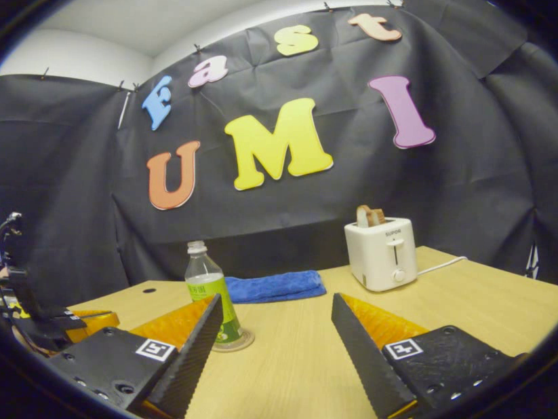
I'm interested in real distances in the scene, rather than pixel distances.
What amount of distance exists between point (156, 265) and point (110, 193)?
605 mm

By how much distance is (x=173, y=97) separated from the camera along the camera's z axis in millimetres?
927

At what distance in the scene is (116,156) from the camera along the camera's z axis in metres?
1.039

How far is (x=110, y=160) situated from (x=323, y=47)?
4.521ft

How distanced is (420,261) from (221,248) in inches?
26.07

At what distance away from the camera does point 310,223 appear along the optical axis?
2.193 ft

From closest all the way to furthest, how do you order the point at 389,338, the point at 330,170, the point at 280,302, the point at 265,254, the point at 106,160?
the point at 389,338 < the point at 280,302 < the point at 330,170 < the point at 265,254 < the point at 106,160

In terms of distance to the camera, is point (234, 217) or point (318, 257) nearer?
point (318, 257)

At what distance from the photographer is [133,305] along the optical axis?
52.1cm

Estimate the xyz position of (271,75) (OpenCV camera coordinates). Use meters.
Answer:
(-0.031, -0.630, 0.741)

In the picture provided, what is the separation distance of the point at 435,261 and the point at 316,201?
410 mm

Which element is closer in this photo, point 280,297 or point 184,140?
point 280,297

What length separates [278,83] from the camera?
0.728 meters

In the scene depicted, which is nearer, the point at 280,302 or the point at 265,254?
the point at 280,302

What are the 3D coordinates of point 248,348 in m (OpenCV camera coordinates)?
(-0.051, 0.268, 0.294)

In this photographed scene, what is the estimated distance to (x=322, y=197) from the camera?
2.157 feet

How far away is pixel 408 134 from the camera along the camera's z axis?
528mm

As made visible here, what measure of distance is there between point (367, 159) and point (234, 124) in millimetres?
517

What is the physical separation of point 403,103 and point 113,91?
1.803 metres

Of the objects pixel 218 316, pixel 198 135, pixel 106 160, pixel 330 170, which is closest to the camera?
pixel 218 316

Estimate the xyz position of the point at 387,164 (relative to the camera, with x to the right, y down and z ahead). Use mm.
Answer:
(322, -148, 575)

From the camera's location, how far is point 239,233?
29.49 inches

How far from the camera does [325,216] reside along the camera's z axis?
65.3 cm
